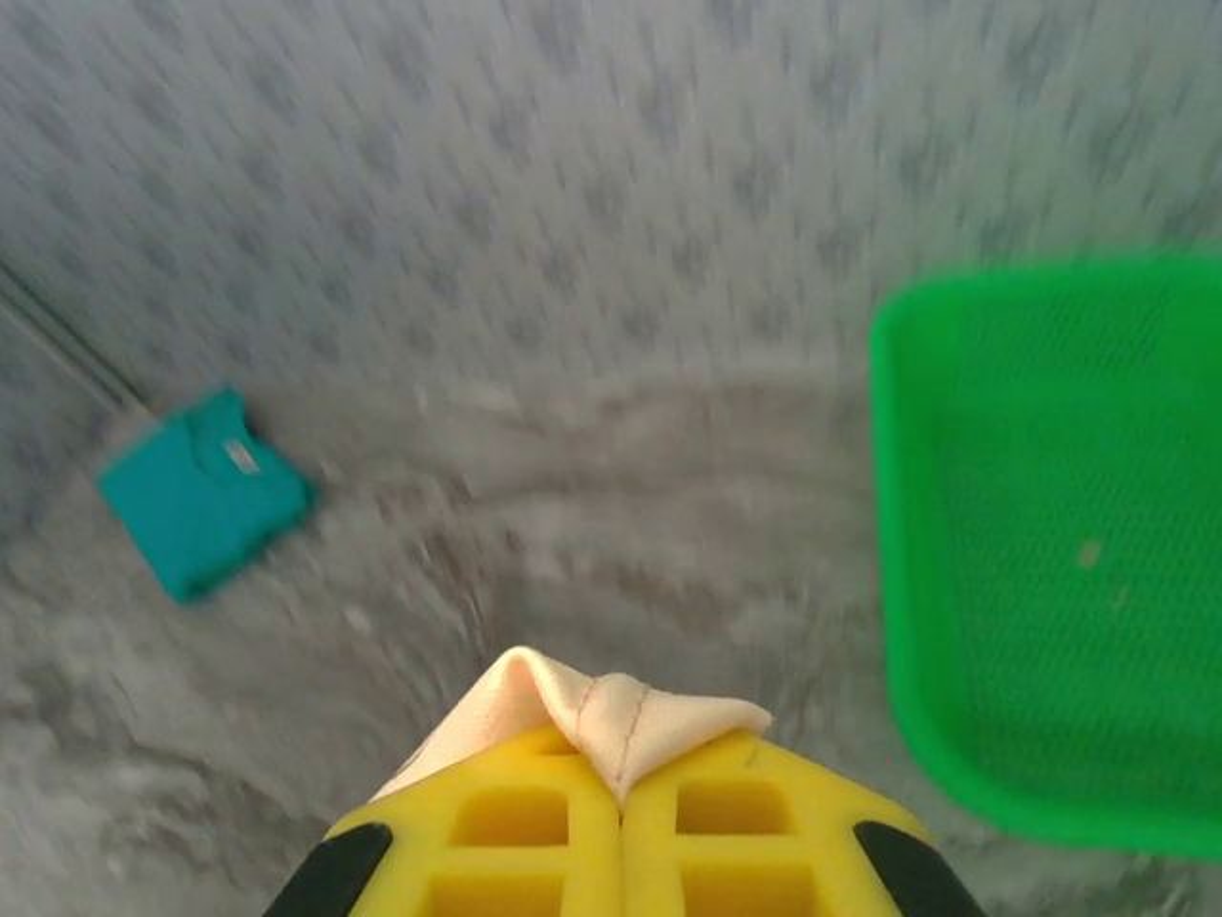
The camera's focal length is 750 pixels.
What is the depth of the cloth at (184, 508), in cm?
65.6
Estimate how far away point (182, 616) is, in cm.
64.1
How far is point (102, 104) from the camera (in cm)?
60.2
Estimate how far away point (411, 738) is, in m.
0.52
